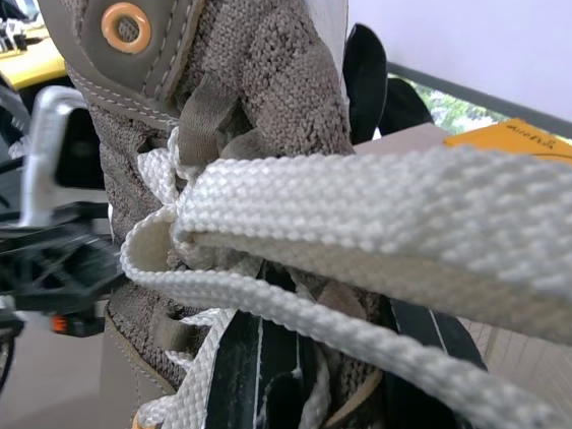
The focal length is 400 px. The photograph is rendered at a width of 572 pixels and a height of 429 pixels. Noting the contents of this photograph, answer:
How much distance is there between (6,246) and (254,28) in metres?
0.139

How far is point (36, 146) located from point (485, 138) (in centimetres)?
53.3

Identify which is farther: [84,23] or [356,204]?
[84,23]

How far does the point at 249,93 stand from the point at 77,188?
0.149 meters

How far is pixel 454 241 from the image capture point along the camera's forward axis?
0.054 metres

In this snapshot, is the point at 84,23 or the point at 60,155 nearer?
the point at 84,23

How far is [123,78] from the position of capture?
0.287 feet

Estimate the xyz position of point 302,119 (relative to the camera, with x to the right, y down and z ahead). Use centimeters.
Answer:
(0.3, -1.6, 6.8)

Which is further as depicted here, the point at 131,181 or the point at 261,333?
the point at 131,181

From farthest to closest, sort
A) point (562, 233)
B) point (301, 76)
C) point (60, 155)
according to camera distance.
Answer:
point (60, 155) → point (301, 76) → point (562, 233)

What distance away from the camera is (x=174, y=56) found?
0.082m

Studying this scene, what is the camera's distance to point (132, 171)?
0.363 feet

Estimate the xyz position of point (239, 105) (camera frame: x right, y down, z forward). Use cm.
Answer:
(-0.9, -2.1, 7.8)

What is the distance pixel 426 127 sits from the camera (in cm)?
77.0

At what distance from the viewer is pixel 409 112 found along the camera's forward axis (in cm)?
79.1

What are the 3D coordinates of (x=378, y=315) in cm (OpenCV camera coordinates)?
(1.5, 1.7, 6.7)

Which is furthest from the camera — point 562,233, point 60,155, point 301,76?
point 60,155

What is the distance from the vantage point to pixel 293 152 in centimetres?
6.8

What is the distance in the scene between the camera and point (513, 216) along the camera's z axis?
52mm

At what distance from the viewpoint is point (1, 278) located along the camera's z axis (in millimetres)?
154

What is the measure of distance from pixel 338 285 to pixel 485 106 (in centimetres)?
86.4

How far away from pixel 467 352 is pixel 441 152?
0.033m
